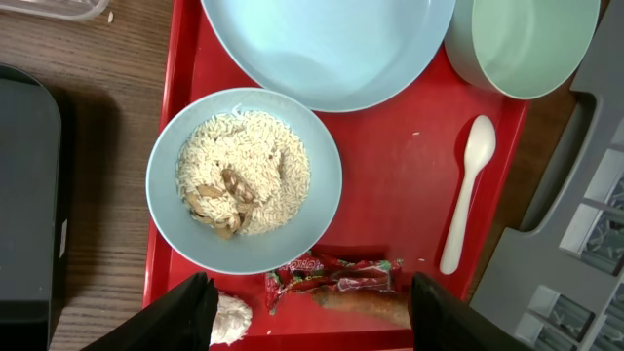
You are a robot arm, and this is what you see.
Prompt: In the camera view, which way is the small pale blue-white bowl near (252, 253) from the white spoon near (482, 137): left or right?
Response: left

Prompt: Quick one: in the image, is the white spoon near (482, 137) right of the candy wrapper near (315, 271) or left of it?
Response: right

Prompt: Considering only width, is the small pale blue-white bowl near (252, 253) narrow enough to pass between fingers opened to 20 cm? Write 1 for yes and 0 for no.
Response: 1

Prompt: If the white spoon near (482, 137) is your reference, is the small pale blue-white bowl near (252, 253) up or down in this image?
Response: down

